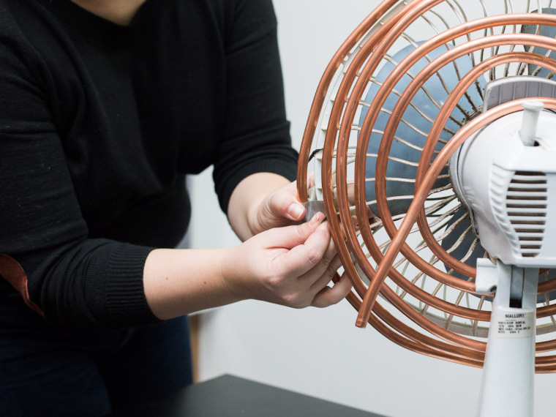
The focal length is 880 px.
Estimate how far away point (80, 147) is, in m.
1.090
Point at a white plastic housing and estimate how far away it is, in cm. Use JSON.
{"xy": [535, 191], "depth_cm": 71.0}
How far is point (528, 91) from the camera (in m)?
0.799
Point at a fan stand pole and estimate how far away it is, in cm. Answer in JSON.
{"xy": [510, 342], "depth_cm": 78.0}
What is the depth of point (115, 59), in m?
1.149
